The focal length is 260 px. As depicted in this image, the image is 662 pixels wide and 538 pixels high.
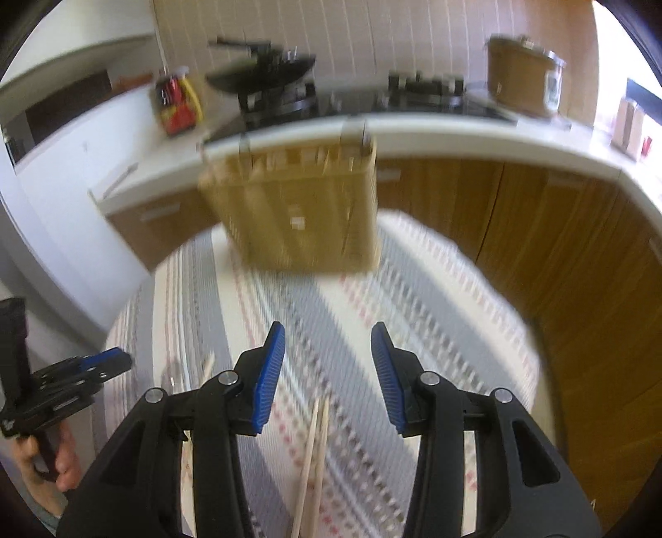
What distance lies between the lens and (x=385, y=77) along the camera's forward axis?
2.376 feet

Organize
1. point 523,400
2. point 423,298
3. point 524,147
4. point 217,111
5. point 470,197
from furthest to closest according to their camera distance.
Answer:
1. point 217,111
2. point 470,197
3. point 524,147
4. point 423,298
5. point 523,400

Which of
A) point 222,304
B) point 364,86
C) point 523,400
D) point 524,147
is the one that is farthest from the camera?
point 364,86

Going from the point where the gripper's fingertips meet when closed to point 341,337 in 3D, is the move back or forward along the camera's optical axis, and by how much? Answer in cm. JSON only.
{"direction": "forward", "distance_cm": 13.0}

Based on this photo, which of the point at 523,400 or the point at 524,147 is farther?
the point at 524,147

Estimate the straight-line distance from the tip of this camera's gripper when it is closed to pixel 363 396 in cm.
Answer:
12.2

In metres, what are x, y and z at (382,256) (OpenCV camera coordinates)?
(0.067, -0.016, 0.319)

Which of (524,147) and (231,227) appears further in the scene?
(524,147)

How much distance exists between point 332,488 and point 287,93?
2.574 feet

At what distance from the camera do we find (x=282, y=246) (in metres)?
0.292

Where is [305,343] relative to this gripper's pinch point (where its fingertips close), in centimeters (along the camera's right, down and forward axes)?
(-2.6, 4.2, 13.2)

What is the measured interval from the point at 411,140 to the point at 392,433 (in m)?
0.412

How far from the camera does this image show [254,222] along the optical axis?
10.64 inches

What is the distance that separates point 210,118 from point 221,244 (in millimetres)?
741

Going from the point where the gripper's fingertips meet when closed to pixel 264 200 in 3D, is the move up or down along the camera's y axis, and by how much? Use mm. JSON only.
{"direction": "up", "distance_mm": 105}

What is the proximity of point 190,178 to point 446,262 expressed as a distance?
48.1 cm

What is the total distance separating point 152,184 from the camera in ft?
1.446

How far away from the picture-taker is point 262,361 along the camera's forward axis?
8.7cm

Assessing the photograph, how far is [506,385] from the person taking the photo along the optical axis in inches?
7.34

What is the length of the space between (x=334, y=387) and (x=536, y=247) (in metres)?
0.687

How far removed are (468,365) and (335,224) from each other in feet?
0.643

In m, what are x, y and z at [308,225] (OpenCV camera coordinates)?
(-0.022, -0.045, 0.260)

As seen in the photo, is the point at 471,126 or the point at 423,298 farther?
the point at 471,126

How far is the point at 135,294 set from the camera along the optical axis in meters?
0.359

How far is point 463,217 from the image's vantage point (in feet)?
1.661

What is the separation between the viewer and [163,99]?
604 millimetres

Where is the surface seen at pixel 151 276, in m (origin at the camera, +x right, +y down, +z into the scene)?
(-0.322, 0.013, 0.380)
